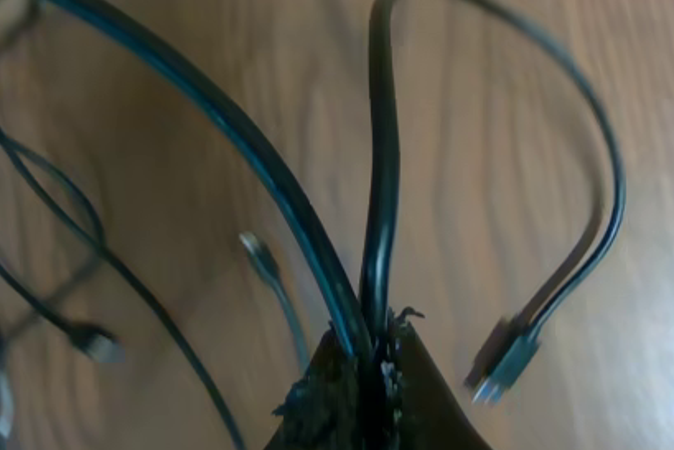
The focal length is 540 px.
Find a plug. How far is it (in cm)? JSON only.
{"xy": [511, 348], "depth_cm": 25.7}
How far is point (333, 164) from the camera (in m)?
0.291
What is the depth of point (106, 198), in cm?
33.8
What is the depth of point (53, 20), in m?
0.356
